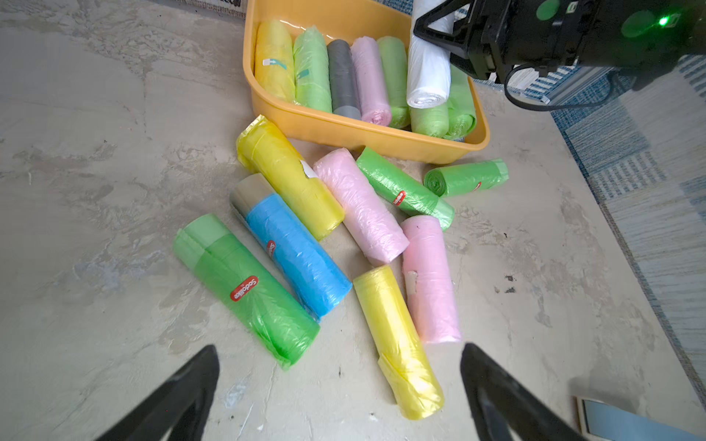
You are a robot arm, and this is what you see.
Width of the blue roll seen at column 320, row 282 please. Tell me briefly.
Answer:
Maybe 4.2 cm.
Length of the blue roll seen at column 320, row 282? Answer in a sentence.
Answer:
It's about 14.3 cm long.
How far is it from the red oval sticker seen at column 243, row 288 over to the blue roll seen at column 320, row 282? Tell me briefly.
Answer:
Roughly 6.6 cm.
